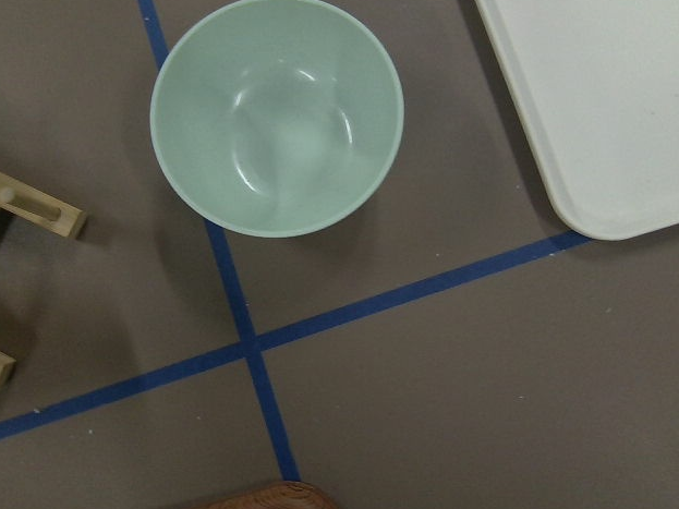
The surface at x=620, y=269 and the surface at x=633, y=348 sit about 0.046m from each other.
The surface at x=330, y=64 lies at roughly 0.294m from the camera.
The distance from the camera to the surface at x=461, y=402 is 0.295m.
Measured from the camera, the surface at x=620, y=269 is 0.300m away.
